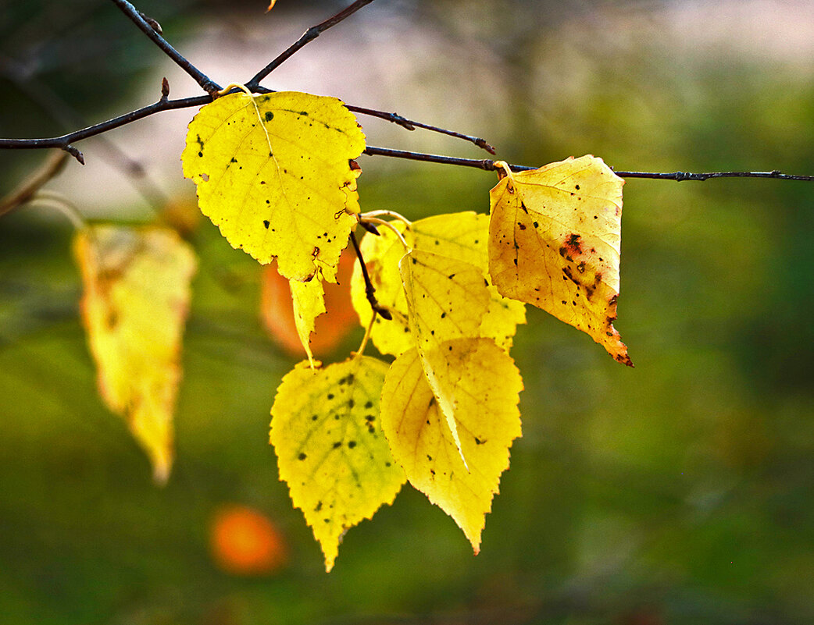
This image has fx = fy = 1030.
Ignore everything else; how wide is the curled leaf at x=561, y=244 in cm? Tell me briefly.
Approximately 3 centimeters.
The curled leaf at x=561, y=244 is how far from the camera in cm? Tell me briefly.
Roughly 25 centimeters.
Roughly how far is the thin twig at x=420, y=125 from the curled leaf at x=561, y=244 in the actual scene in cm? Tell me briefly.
Best guess: 4 centimeters.
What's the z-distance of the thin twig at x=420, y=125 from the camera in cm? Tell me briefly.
Depth: 24 centimeters.
